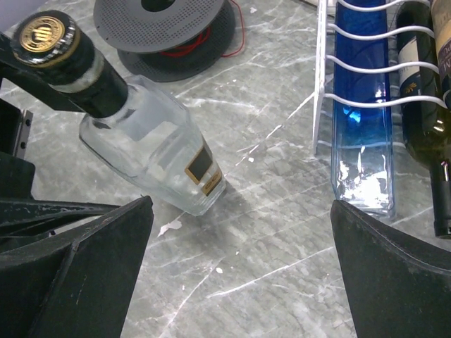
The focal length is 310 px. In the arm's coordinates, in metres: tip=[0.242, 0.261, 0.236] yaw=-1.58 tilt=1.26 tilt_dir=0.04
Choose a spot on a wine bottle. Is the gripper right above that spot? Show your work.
Wine bottle: pixel (440, 139)
Going straight down, the gripper lands at: (276, 256)
Gap right in the image ≈ 0.178 m
Gap up in the image ≈ 0.107 m
Image right, in the arm's axes = (cos(yaw), sin(yaw)) = (cos(-1.58), sin(-1.58)) = (-0.009, -1.000)
Image up, in the arm's axes = (-sin(yaw), cos(yaw)) = (1.000, -0.009)
Move = gap right · image right + gap up · image up = 0.178 · (-0.009, -1.000) + 0.107 · (1.000, -0.009) = (0.105, -0.179) m
New position = tip + move = (0.242, 0.261) + (0.105, -0.179) = (0.347, 0.082) m
Distance to move = √(0.105² + (-0.179)²) = 0.208 m
Lined up (within 0.02 m)? 0.208 ≥ 0.02, so no
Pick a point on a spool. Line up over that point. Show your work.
Spool: pixel (170, 35)
Going straight down, the gripper lands at: (276, 256)
Gap right in the image ≈ -0.127 m
Gap up in the image ≈ 0.276 m
Image right, in the arm's axes = (cos(yaw), sin(yaw)) = (cos(-1.58), sin(-1.58)) = (-0.009, -1.000)
Image up, in the arm's axes = (-sin(yaw), cos(yaw)) = (1.000, -0.009)
Move = gap right · image right + gap up · image up = -0.127 · (-0.009, -1.000) + 0.276 · (1.000, -0.009) = (0.277, 0.125) m
New position = tip + move = (0.242, 0.261) + (0.277, 0.125) = (0.519, 0.386) m
Distance to move = √(0.277² + 0.125²) = 0.304 m
Lined up before the move (within 0.02 m)? 0.304 ≥ 0.02, so no
